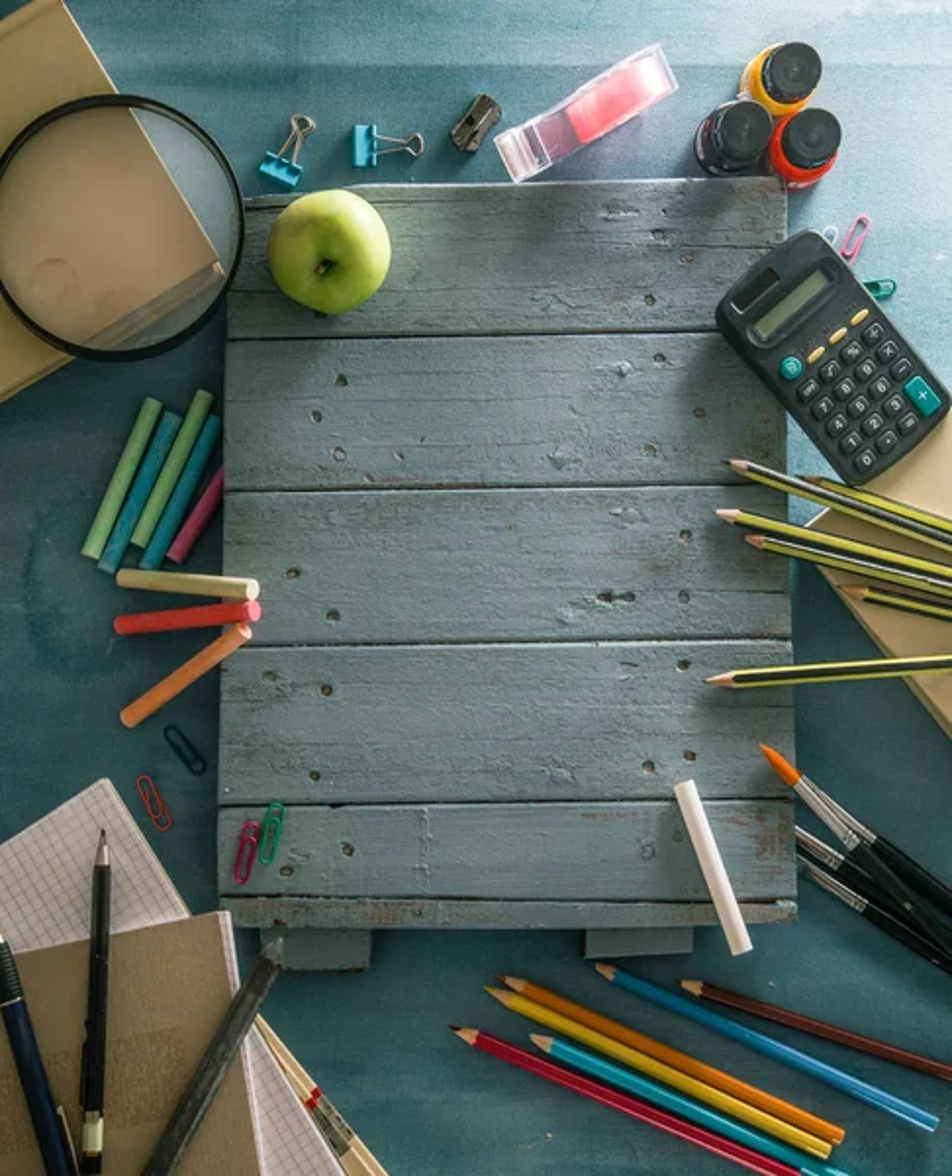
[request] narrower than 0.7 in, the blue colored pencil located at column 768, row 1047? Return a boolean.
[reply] True
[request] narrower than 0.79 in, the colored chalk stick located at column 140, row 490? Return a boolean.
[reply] True
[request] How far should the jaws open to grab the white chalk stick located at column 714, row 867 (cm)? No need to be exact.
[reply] 1 cm.
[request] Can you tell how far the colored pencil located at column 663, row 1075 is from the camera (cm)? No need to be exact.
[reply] 87 cm.
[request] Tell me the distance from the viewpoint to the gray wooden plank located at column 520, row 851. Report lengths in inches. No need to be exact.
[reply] 34 in.
